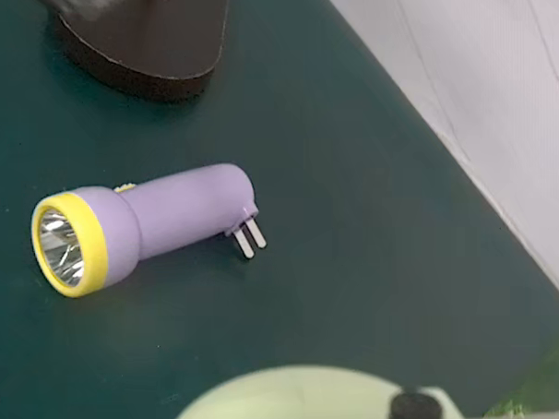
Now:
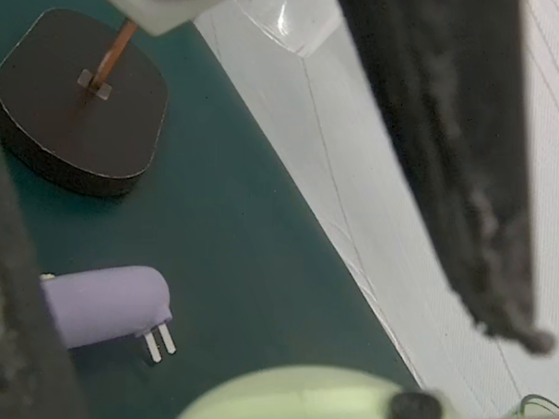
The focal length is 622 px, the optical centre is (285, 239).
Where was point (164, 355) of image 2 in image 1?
[256, 250]
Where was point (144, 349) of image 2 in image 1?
[235, 246]
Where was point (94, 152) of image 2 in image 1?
[159, 55]
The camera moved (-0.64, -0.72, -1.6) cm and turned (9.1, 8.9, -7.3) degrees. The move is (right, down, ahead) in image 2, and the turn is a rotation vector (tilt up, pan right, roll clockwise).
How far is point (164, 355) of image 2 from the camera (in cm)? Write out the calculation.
In image 1: (256, 250)
Lens distortion: small, but non-square pixels can throw off triangulation
Estimated depth ≈ 39.9 cm
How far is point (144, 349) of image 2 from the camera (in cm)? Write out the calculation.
In image 1: (235, 246)
Lens distortion: small, but non-square pixels can throw off triangulation
Estimated depth ≈ 39.1 cm
